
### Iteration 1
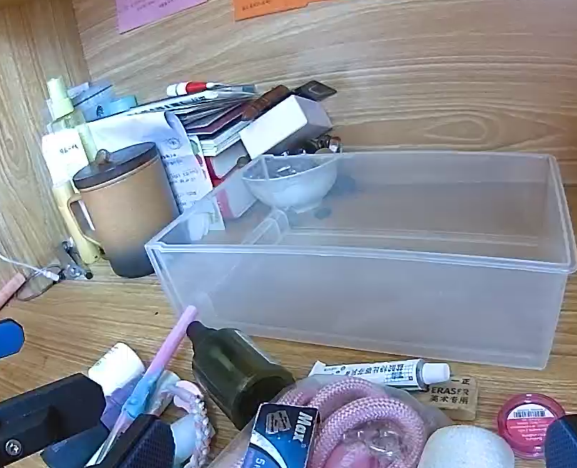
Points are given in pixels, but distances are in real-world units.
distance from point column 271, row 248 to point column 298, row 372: 7.7 cm.
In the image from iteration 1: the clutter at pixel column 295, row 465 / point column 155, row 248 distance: 17.4 cm.

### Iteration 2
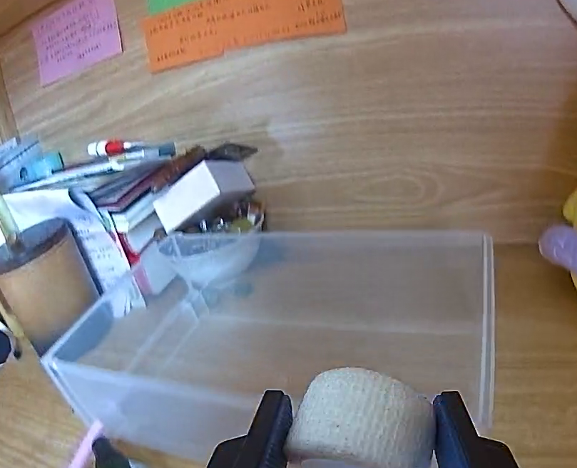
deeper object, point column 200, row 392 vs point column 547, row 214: Point column 547, row 214.

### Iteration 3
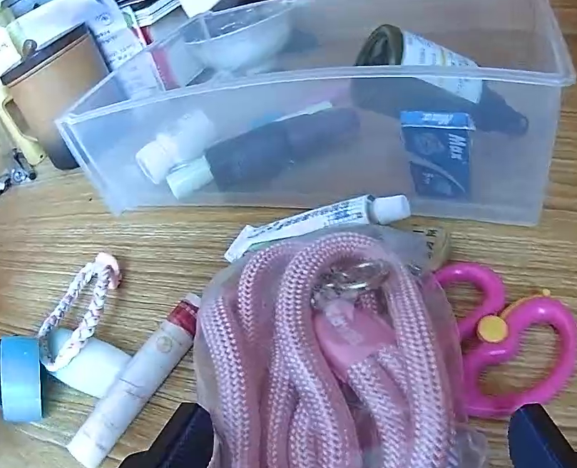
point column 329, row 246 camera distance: 13.1 cm.
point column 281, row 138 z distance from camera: 18.7 cm.
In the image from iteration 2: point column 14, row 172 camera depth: 46.3 cm.

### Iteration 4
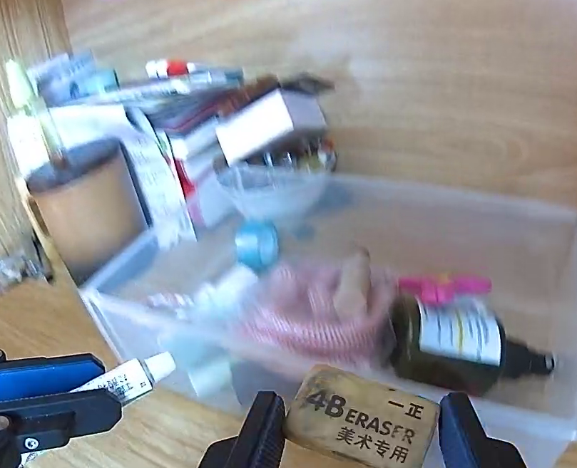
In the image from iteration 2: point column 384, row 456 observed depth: 8.4 cm.
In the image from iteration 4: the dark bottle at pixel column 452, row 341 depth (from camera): 17.6 cm.
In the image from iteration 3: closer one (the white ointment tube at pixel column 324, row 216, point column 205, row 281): The white ointment tube at pixel column 324, row 216.
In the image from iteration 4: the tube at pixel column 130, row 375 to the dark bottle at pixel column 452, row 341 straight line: 13.6 cm.
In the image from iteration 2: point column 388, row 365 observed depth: 27.7 cm.
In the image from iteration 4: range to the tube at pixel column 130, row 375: 16.0 cm.
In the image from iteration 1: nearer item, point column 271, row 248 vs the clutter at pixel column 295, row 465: The clutter at pixel column 295, row 465.
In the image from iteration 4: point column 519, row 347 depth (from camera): 19.1 cm.
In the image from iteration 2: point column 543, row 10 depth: 27.8 cm.
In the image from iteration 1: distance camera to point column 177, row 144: 42.6 cm.
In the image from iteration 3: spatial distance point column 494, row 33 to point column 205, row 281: 23.4 cm.
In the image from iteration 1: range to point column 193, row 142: 43.0 cm.
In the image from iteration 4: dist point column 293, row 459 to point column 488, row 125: 29.9 cm.
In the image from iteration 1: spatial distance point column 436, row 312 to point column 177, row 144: 31.1 cm.
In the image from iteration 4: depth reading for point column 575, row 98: 28.7 cm.
